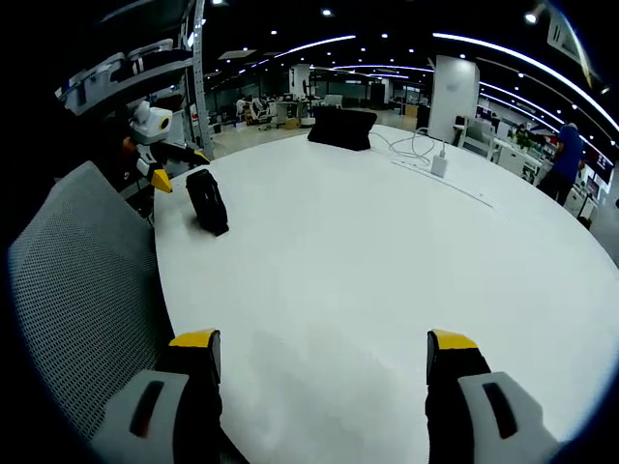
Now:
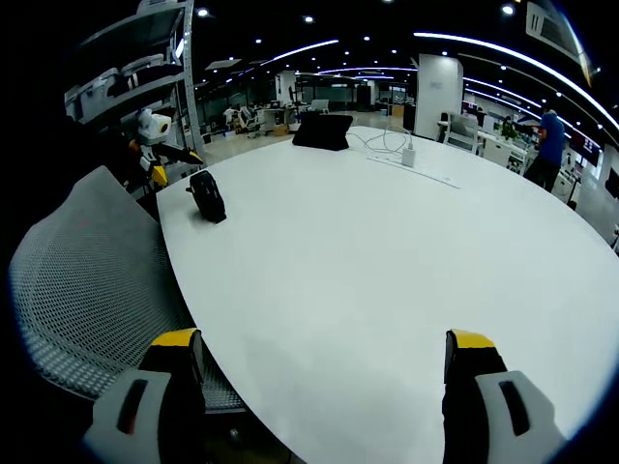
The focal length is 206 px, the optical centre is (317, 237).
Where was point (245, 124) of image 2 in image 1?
[256, 115]
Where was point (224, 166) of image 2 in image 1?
[232, 161]
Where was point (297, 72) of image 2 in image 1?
[311, 66]
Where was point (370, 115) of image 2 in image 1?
[383, 113]
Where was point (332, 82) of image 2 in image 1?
[346, 78]
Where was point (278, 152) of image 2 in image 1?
[292, 147]
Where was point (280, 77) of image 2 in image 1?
[295, 70]
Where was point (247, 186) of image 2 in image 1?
[255, 187]
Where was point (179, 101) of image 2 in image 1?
[188, 88]
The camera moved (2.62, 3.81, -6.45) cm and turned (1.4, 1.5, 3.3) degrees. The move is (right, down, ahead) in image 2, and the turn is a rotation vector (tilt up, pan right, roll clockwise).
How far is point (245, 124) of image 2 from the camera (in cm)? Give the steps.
In image 1: (256, 115)
Lens distortion: too large to triangulate
Estimated depth ≈ 502.2 cm
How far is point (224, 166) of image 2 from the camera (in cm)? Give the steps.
In image 1: (232, 161)
Lens distortion: too large to triangulate
Estimated depth ≈ 62.5 cm
